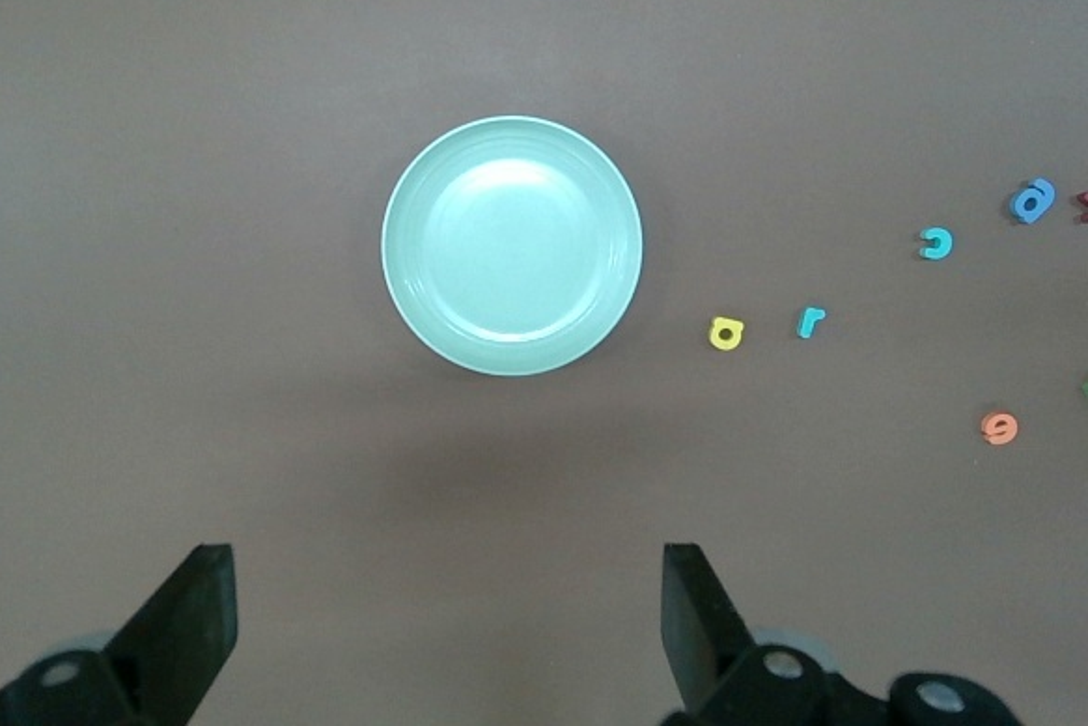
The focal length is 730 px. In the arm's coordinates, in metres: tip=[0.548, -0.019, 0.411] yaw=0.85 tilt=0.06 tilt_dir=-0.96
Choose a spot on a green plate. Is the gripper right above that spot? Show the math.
Green plate: pixel (514, 241)
Going straight down, the gripper lands at: (491, 287)
Gap right in the image ≈ 0.019 m
Gap up in the image ≈ 0.036 m
Image right, in the arm's axes = (cos(yaw), sin(yaw)) = (cos(0.85), sin(0.85)) = (0.660, 0.751)
Image up, in the arm's axes = (-sin(yaw), cos(yaw)) = (-0.751, 0.660)
Move = gap right · image right + gap up · image up = 0.019 · (0.660, 0.751) + 0.036 · (-0.751, 0.660) = (-0.014, 0.038) m
Target = tip + move = (0.548, -0.019) + (-0.014, 0.038) = (0.534, 0.019) m
Distance to move = √((-0.014)² + 0.038²) = 0.040 m
Lined up (within 0.02 m)? 0.040 ≥ 0.02, so no
